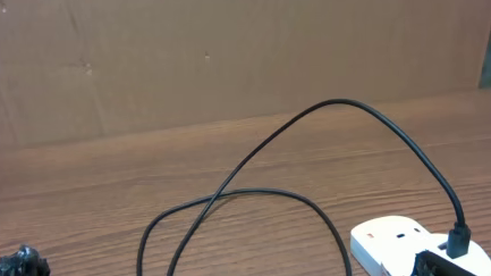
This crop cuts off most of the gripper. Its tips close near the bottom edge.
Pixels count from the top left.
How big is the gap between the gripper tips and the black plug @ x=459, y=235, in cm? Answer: approx. 20.6 cm
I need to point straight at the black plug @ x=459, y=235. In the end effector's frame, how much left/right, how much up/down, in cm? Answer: 14.6 cm to the right, then 8.7 cm down
